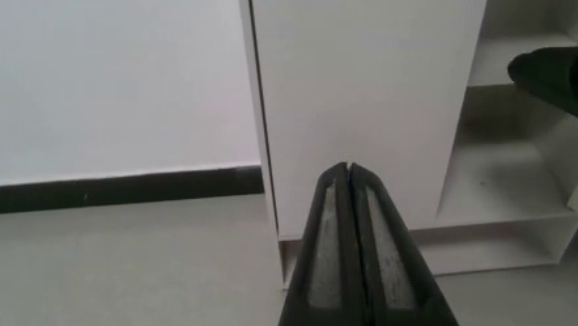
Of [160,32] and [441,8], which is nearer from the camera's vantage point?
[441,8]

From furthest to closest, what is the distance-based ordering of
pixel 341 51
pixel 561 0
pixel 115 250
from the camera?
1. pixel 115 250
2. pixel 561 0
3. pixel 341 51

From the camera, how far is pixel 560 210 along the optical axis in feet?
2.120

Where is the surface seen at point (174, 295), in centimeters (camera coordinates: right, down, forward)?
(-20.2, 23.2, 73.3)

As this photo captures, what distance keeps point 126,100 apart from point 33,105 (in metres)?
0.160

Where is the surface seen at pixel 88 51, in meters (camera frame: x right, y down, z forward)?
(-0.329, -0.181, 0.719)

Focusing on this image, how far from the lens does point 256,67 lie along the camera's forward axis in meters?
0.467

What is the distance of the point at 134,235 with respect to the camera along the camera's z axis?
0.831 m

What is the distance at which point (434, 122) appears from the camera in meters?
0.531

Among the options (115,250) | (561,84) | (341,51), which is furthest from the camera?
(115,250)

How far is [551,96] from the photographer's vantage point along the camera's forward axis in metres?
0.376

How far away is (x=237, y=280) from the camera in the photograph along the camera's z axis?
2.459 ft

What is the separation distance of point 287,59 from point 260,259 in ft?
1.415

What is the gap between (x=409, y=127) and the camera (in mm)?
533

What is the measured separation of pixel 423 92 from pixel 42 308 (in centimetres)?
71.2

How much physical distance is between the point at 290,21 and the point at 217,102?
36.7 centimetres

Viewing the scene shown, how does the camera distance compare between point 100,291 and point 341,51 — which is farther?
point 100,291

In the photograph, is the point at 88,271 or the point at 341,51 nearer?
the point at 341,51

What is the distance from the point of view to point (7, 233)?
0.845m

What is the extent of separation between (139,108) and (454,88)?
54.5cm

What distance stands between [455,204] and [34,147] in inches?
30.20

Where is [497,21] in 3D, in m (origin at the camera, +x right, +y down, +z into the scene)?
(0.354, -0.240, 0.713)

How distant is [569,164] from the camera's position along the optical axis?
0.658 metres
